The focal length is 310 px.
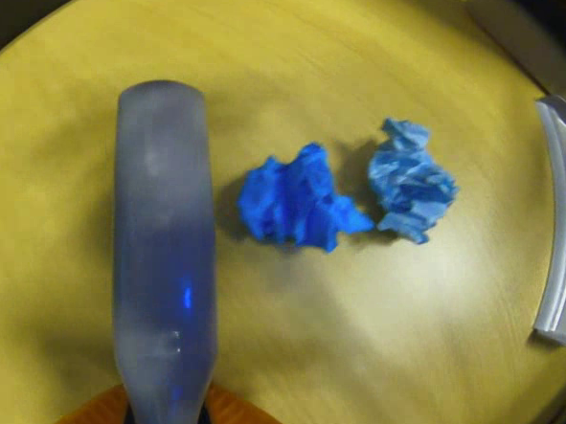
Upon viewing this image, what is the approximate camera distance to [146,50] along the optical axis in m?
0.16

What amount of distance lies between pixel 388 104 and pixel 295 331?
0.14 meters

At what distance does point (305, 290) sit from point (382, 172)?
6.8 centimetres

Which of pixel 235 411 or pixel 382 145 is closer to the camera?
pixel 235 411

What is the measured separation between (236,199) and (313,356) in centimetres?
9.3

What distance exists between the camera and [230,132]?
5.96 inches

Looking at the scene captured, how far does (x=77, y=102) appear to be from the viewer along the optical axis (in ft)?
0.50

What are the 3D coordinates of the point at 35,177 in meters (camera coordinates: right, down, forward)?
(-0.145, -0.029, 0.140)

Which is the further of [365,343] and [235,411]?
[365,343]

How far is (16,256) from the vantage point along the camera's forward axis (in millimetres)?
128

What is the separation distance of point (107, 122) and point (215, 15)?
11.7 centimetres

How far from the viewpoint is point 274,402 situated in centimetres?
12.5

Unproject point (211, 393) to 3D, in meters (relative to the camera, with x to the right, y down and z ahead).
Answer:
(-0.023, 0.086, 0.105)

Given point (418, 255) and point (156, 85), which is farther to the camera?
point (418, 255)

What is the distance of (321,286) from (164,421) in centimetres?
9.3

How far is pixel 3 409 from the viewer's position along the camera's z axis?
99 millimetres

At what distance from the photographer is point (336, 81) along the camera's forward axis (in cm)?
16.3

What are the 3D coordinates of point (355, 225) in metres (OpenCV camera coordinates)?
(0.030, 0.005, 0.124)

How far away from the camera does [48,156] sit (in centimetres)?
14.3

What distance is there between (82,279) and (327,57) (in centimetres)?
20.4

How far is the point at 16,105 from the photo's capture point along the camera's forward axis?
0.15m
